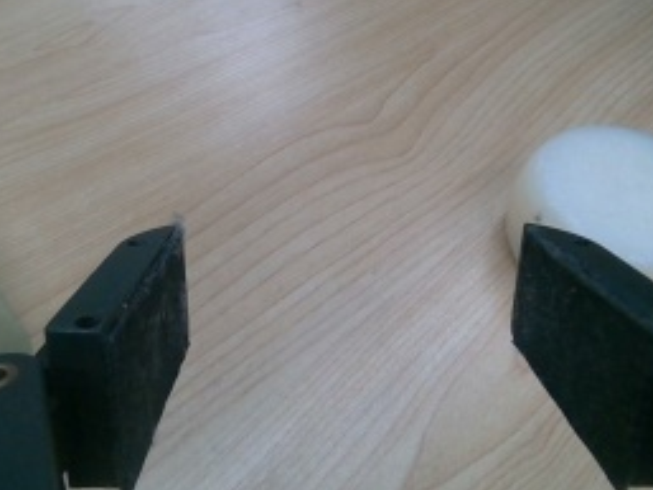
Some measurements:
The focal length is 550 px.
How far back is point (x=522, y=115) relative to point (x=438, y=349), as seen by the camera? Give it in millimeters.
68 millimeters
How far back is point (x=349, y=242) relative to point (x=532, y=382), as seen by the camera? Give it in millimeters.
31 millimeters
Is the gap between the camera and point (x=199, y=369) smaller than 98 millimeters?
No
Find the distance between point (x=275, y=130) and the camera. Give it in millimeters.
251 millimeters
